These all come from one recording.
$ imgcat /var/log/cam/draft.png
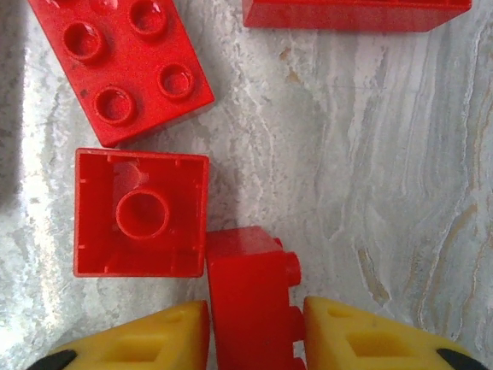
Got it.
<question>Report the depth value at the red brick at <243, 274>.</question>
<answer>approx. 0.081 m</answer>
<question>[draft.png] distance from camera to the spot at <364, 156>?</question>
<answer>approx. 0.117 m</answer>
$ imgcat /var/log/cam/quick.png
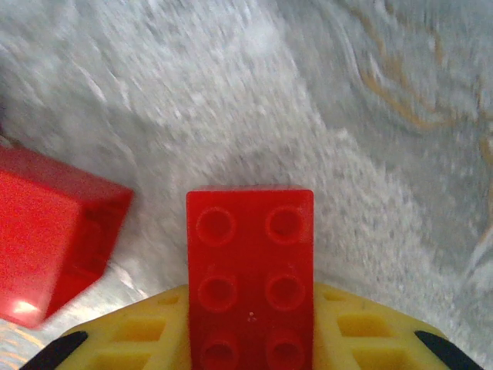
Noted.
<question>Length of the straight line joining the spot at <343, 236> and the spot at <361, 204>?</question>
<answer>approx. 0.012 m</answer>
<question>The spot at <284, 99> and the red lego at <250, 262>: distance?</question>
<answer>approx. 0.052 m</answer>
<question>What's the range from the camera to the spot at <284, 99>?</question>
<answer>approx. 0.095 m</answer>
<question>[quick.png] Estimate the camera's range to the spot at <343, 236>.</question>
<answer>approx. 0.098 m</answer>
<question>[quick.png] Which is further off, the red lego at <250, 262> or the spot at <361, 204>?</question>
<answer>the spot at <361, 204></answer>
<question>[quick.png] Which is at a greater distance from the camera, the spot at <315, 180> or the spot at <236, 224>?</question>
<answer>the spot at <315, 180></answer>
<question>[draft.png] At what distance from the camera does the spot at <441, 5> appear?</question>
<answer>approx. 0.092 m</answer>
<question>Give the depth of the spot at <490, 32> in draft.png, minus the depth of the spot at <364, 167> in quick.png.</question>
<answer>0.025 m</answer>
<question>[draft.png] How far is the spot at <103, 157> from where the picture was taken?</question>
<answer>approx. 0.082 m</answer>
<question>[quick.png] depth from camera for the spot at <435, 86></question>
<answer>approx. 0.095 m</answer>
